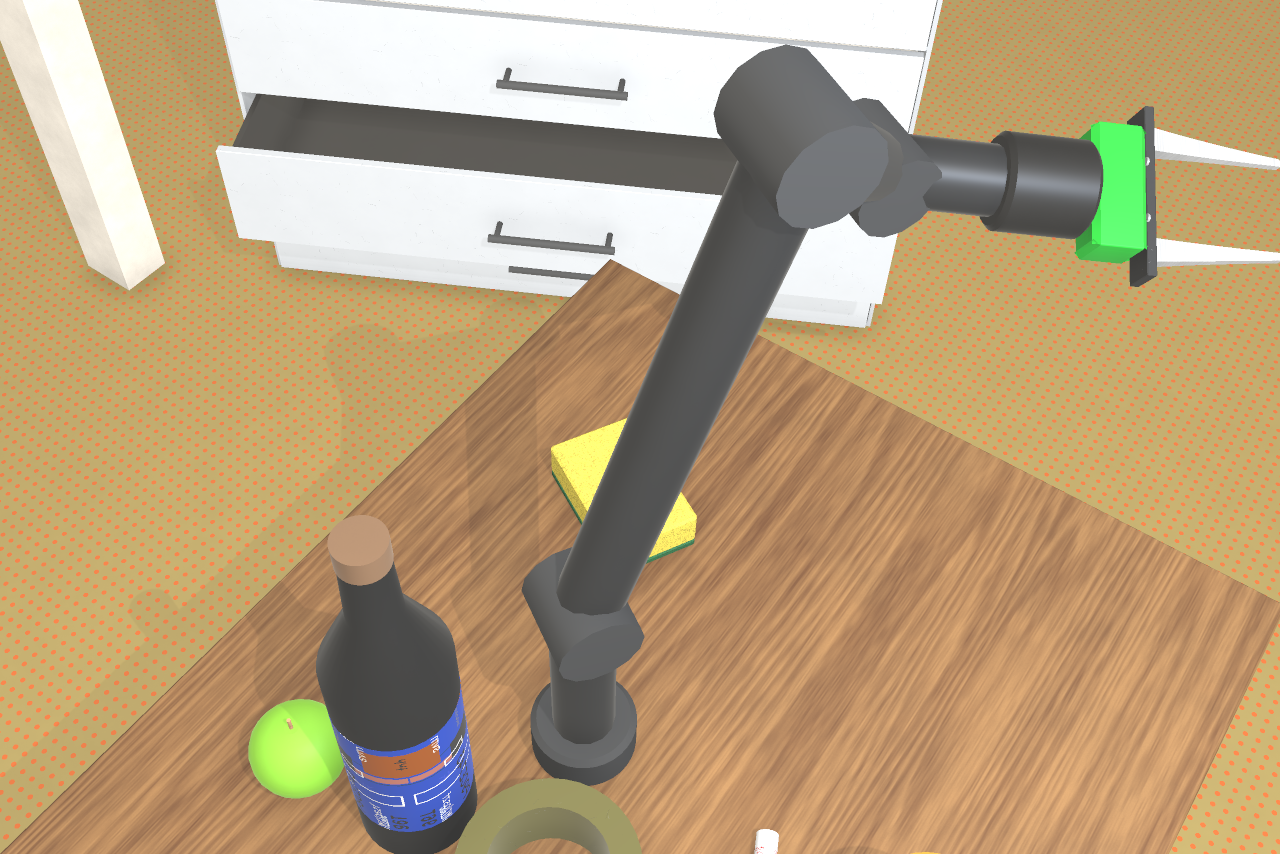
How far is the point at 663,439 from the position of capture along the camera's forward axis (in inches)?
27.48

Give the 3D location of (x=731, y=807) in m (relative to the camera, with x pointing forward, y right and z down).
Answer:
(0.921, 0.060, 0.249)

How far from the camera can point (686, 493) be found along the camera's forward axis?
42.51 inches

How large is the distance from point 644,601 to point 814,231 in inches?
35.76

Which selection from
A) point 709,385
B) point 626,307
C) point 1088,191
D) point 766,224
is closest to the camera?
point 766,224

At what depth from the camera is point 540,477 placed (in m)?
1.09

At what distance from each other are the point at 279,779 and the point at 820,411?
506 mm

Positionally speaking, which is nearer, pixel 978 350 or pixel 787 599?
pixel 787 599

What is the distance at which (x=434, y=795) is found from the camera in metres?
0.84

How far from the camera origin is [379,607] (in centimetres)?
70.8

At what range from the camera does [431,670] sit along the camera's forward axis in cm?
75.4

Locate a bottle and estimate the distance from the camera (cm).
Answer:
[395, 700], 74.6 cm

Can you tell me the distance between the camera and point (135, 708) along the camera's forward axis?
5.540 feet

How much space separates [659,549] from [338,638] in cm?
34.1

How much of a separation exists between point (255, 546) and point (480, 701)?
957mm

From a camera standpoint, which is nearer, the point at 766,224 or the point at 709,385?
the point at 766,224

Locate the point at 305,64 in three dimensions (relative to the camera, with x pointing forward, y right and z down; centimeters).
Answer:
(184.3, -43.7, -47.4)

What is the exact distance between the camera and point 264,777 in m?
0.89
